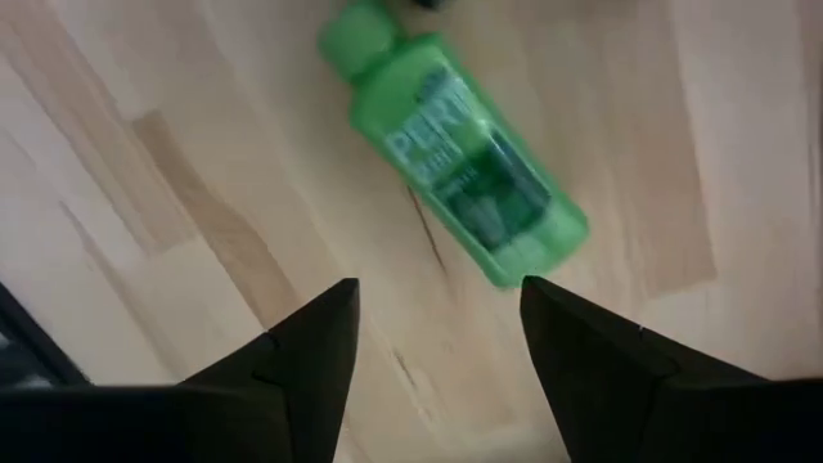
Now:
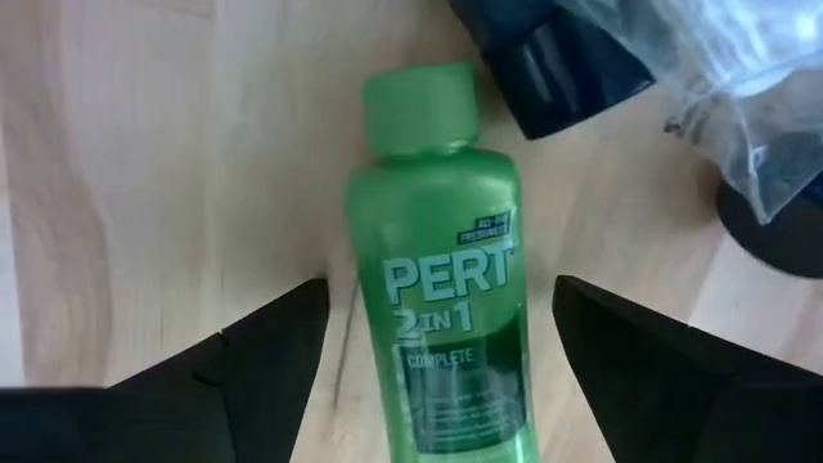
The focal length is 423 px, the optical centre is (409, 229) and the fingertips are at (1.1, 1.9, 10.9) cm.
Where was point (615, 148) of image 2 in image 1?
out of view
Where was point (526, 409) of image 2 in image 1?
[542, 182]
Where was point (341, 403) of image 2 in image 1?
[446, 264]
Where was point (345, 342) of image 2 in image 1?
[422, 221]
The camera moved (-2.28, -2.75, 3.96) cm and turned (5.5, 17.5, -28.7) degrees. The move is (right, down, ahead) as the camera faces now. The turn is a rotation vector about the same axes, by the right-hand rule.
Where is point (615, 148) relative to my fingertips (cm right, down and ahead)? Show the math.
Same point in image 1: out of view, so can't triangulate
Depth ~ 10.1 cm
Right of the camera = (x - centre x) * depth / focal length = (615 - 409) * 10.1 / 423 = 4.9 cm
Down from the camera = (y - centre y) * depth / focal length = (148 - 229) * 10.1 / 423 = -1.9 cm
From the fingertips = (right, down, depth) - fingertips = (4.9, -1.9, 10.1) - (1.1, 1.9, 10.9) = (3.8, -3.8, -0.8) cm
If I closed now, would that point be between the fingertips? no
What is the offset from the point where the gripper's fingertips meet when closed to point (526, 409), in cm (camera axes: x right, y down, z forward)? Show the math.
Same point in image 1: (542, 182)
Lens distortion: small
Corrected for the turn = (542, 182) rotated by (-5.5, -17.5, 28.7) degrees = (410, 258)
Shift in y = 258 - 409 = -151 px
Pixels from centre = 258 - 229 = 29 px
Depth = (focal length * move down - pixels from centre * move ahead) / shift = (423 * (-2.75) - 29 * 3.96) / (-151) = (-1163.25 - 114.84) / (-151) = -1278.09 / (-151) = 8.5 cm
Right of the camera = (x - centre x) * depth / focal length = (526 - 409) * 8.5 / 423 = 2.4 cm
Down from the camera = (y - centre y) * depth / focal length = (409 - 229) * 8.5 / 423 = 3.6 cm
From the fingertips = (right, down, depth) - fingertips = (2.4, 3.6, 8.5) - (1.1, 1.9, 10.9) = (1.3, 1.7, -2.4) cm
If I closed now, would that point be between the fingertips? maybe
